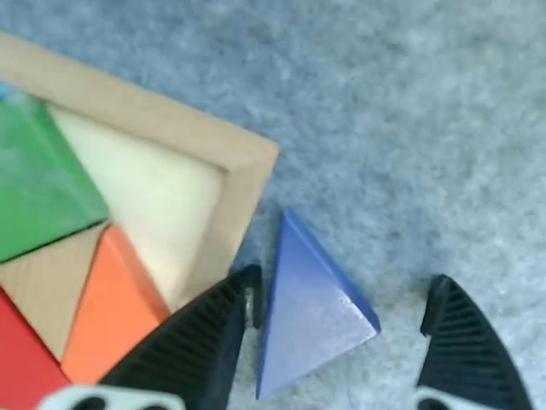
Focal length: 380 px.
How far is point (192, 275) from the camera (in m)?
0.110
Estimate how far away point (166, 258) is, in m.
0.112
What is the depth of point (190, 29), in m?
0.094
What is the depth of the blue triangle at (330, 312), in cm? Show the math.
Real span: about 3.4 cm
Edge pixels: (269, 303), (378, 320)
Span in pixels = sqrt((378 - 269)^2 + (320 - 303)^2) = 110 px
Distance from the camera = focal length * real span / span in pixels = 380 * 3.4 / 110 = 11.7 cm
